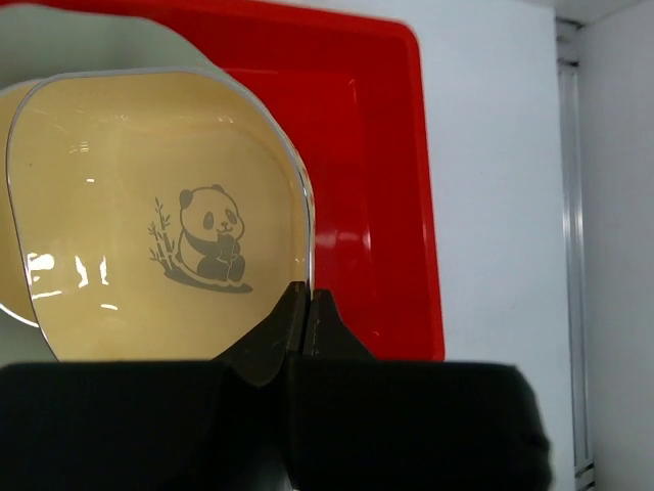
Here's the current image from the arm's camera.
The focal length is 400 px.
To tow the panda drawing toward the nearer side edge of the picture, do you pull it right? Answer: No.
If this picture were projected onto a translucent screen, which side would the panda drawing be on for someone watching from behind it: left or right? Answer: Right.
